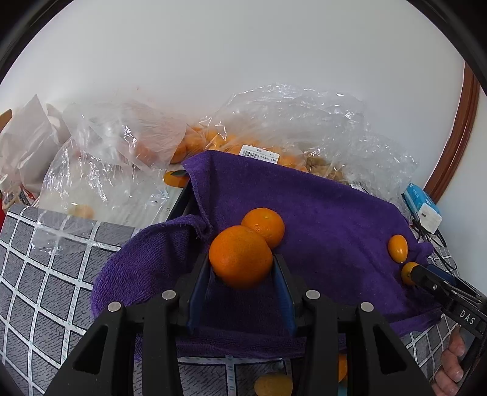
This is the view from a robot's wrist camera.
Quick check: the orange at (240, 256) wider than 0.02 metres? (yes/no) yes
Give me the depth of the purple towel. The depth is 0.220 metres.
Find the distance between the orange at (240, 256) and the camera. Depth: 0.104 metres.
